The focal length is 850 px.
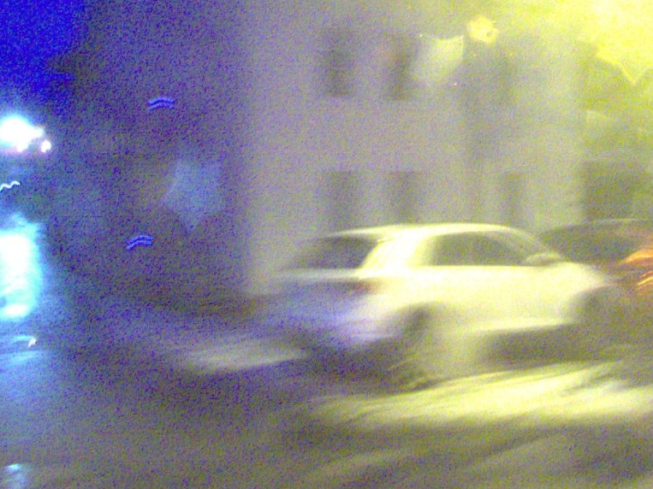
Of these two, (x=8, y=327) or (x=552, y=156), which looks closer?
(x=8, y=327)

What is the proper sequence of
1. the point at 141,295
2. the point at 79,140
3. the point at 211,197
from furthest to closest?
1. the point at 79,140
2. the point at 141,295
3. the point at 211,197

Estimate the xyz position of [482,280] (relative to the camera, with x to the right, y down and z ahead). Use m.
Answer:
(1.53, 0.34, 8.79)

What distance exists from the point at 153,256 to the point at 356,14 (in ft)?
26.2

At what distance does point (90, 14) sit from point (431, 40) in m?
10.3

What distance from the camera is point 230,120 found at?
17210 millimetres

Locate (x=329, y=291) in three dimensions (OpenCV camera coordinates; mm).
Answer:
(9, 435, 8287)

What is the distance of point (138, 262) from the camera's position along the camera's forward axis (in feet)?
72.5

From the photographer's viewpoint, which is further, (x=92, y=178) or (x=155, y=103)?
(x=92, y=178)

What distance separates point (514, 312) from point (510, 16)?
42.3 feet

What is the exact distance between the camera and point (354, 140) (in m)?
17.8

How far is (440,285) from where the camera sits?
842 cm

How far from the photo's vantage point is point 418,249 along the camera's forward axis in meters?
8.49

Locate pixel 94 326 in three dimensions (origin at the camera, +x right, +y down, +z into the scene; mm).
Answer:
(-4477, 1537, 16112)

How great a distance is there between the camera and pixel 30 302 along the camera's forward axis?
20042 mm

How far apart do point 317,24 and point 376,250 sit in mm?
9991

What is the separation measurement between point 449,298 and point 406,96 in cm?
1091

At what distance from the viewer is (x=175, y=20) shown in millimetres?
19462

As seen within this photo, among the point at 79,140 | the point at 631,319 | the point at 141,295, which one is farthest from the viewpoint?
the point at 79,140

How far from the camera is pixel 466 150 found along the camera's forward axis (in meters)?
19.5

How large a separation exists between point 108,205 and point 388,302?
14636mm

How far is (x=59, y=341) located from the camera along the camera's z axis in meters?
14.4

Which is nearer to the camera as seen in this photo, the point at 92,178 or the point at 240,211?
the point at 240,211
